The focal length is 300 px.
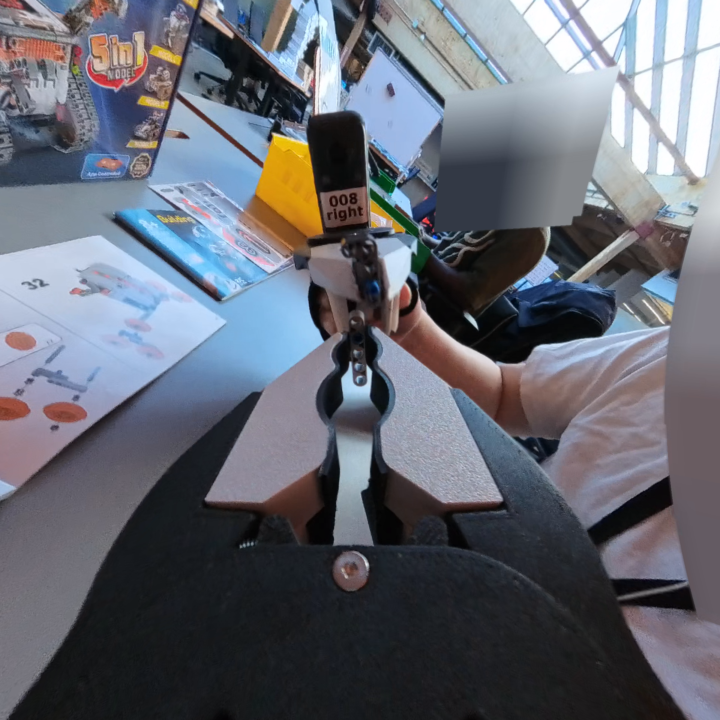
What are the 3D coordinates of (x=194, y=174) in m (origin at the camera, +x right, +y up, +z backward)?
(-0.248, 0.278, -0.452)

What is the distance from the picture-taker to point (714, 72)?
4228mm

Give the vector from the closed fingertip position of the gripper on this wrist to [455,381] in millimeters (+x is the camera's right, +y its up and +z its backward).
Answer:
(123, -43, -235)

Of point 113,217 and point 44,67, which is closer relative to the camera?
point 44,67

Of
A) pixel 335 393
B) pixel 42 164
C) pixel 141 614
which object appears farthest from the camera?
pixel 42 164

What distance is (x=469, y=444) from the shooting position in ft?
0.254

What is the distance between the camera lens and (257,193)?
1.817ft

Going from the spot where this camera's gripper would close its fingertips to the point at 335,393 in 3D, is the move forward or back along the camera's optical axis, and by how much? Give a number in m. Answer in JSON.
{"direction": "back", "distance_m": 0.048}

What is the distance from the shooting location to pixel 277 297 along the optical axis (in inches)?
14.84

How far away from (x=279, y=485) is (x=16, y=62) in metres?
0.320

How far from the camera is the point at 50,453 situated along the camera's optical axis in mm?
147

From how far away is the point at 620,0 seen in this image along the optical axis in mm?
4396

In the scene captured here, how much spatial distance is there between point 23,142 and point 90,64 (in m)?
0.078

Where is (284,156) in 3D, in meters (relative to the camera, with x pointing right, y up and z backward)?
(-0.126, 0.341, -0.506)

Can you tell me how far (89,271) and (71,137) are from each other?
0.404 ft

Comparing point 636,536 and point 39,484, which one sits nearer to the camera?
point 39,484

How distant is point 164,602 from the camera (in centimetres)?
4.7

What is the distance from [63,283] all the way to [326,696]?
0.940 feet

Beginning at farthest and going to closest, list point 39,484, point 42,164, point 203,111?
point 203,111, point 42,164, point 39,484

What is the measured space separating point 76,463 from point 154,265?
195 mm

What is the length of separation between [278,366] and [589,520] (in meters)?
0.320

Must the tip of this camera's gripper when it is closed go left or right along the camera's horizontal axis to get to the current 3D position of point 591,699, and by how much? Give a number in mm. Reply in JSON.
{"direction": "right", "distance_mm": 30}

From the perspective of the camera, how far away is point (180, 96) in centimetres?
68.6

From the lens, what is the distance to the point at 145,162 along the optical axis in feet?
1.128

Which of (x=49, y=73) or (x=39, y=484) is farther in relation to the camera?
(x=49, y=73)

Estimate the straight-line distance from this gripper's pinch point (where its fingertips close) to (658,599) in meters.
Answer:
0.285

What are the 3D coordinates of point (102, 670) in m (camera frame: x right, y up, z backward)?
(-0.035, -0.042, -0.041)
